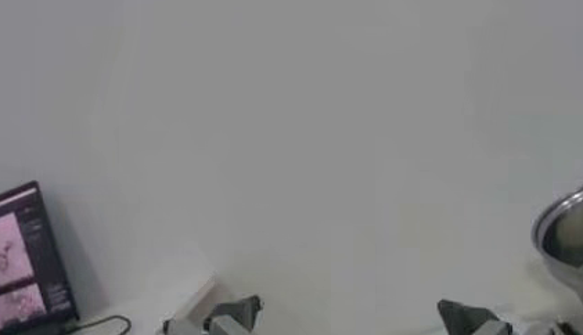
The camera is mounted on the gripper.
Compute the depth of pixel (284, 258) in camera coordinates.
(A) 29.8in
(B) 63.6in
A
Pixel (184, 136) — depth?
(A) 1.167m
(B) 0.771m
B
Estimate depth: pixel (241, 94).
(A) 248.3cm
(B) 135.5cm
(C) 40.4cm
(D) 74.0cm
D
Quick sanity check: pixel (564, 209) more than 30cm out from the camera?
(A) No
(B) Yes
B
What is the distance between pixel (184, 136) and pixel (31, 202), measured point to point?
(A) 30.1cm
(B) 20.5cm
A
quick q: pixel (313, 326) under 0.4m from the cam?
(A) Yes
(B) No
B
